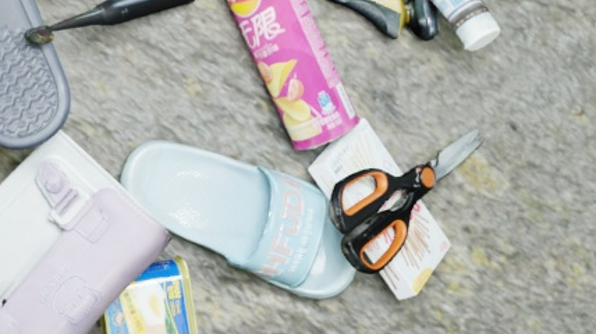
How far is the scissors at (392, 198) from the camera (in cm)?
122.0
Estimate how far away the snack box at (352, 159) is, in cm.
122.8
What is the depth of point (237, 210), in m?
1.162
